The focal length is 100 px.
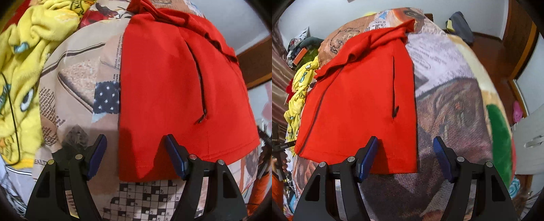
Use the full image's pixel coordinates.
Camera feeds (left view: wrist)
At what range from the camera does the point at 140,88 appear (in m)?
0.119

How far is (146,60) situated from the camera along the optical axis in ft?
0.425

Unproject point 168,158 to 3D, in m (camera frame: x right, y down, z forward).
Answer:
(0.035, 0.052, 0.100)

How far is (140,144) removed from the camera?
0.104 meters

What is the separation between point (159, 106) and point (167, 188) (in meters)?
0.098

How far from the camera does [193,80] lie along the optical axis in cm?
12.1

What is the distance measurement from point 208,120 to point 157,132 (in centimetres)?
7.0

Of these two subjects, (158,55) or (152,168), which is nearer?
(152,168)

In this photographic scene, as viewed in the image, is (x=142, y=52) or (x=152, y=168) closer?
(x=152, y=168)

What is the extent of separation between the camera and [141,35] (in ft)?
0.466

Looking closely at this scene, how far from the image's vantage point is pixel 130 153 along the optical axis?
10.1 centimetres

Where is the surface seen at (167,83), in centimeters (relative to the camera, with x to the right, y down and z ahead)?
(4.0, -3.3, 12.3)

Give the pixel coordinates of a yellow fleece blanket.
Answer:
(22, 59)

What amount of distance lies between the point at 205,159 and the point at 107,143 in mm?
116

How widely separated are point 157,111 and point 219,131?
3.55 inches

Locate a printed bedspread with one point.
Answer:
[76, 76]

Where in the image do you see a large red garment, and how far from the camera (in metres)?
(161,85), 0.122 metres

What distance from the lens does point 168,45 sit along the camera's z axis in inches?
5.56

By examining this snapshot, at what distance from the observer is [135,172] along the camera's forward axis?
0.097 m
